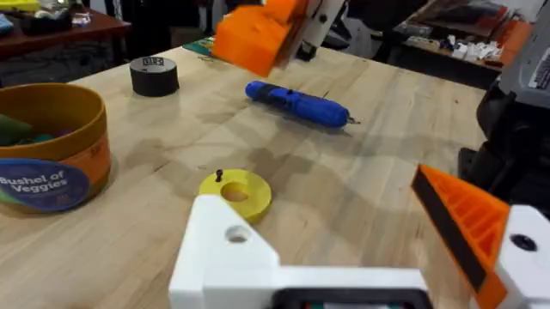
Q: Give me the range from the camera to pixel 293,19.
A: Roughly 25.5 centimetres.
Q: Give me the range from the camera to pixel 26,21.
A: Roughly 105.7 centimetres.
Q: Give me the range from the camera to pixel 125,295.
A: Roughly 28.4 centimetres.
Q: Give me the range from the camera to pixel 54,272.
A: Roughly 29.3 centimetres.
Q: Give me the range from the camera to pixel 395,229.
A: Roughly 38.9 centimetres.
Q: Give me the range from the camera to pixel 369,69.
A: Roughly 87.4 centimetres.
